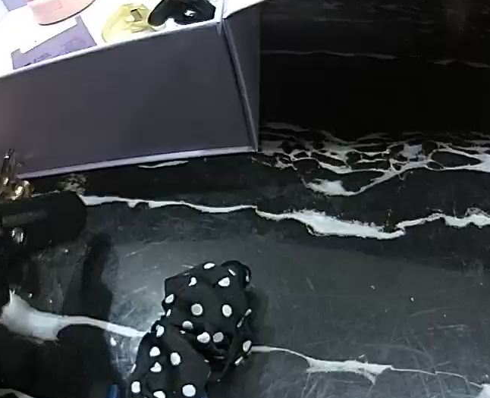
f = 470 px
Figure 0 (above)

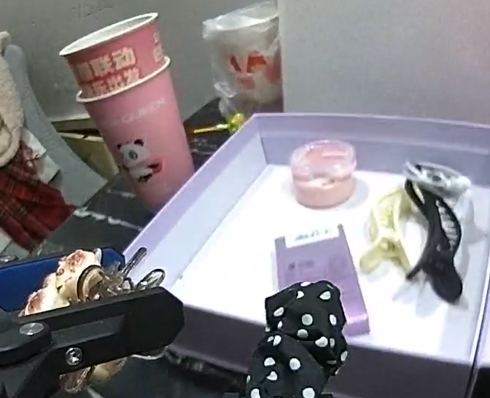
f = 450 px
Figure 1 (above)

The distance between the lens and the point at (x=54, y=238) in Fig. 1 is 17.9 inches.
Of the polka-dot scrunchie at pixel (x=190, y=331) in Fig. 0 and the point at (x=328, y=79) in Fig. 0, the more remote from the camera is the point at (x=328, y=79) in Fig. 0.
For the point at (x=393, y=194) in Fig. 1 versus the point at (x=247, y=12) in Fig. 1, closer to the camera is the point at (x=393, y=194) in Fig. 1.
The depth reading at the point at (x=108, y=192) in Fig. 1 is 19.7 inches.
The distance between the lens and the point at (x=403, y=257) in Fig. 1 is 11.1 inches.
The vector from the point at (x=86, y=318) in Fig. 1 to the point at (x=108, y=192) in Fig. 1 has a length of 15.7 inches.
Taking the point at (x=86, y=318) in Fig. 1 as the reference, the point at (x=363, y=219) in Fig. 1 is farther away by 8.6 inches.
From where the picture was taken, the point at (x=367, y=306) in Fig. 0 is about 5.3 inches away.
